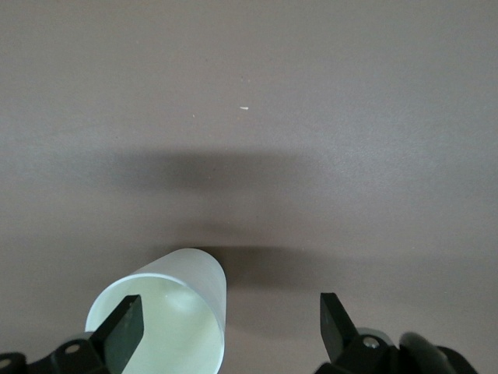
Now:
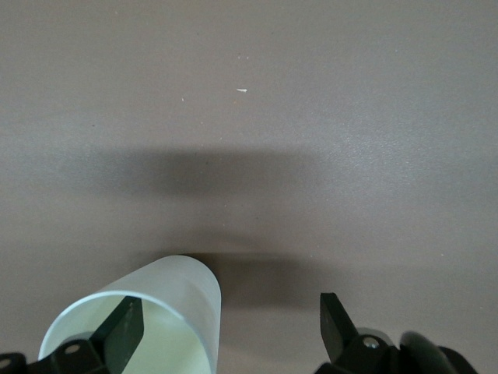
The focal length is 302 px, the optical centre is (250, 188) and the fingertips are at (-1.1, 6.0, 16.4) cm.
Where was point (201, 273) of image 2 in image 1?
[209, 263]
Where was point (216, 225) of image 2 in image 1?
[222, 222]
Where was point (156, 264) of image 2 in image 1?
[169, 257]
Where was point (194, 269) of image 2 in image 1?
[202, 262]
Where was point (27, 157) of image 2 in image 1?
[59, 164]
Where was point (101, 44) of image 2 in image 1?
[124, 68]
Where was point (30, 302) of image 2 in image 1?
[62, 289]
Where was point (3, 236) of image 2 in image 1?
[38, 232]
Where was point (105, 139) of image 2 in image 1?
[127, 148]
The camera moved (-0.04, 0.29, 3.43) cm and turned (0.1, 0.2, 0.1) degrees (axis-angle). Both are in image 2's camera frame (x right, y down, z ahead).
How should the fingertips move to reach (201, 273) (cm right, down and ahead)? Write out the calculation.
Match in image 1: (209, 263)
Lens distortion: small
With the camera's turn undone = (209, 263) rotated by (-0.1, -0.2, -0.1) degrees = (208, 264)
Parallax in y = 264 - 273 = -9 px, too small to triangulate
Depth ≈ 18.2 cm
Right of the camera = (x - centre x) * depth / focal length = (201 - 250) * 18.2 / 302 = -3.0 cm
Down from the camera = (y - centre y) * depth / focal length = (273 - 188) * 18.2 / 302 = 5.1 cm
From the fingertips = (right, down, depth) - fingertips = (-3.0, 5.1, 18.2) - (-1.1, 6.0, 16.4) = (-1.9, -0.9, 1.8) cm
Between the fingers? no
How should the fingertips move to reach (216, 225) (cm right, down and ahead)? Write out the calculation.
Match in image 1: (222, 222)
Lens distortion: small
With the camera's turn undone = (222, 222) rotated by (-0.1, -0.2, -0.1) degrees = (221, 223)
Parallax in x = 221 - 216 = 5 px, too small to triangulate
Depth ≈ 20.1 cm
Right of the camera = (x - centre x) * depth / focal length = (216 - 250) * 20.1 / 302 = -2.3 cm
Down from the camera = (y - centre y) * depth / focal length = (225 - 188) * 20.1 / 302 = 2.5 cm
From the fingertips = (right, down, depth) - fingertips = (-2.3, 2.5, 20.1) - (-1.1, 6.0, 16.4) = (-1.2, -3.5, 3.7) cm
Between the fingers? no
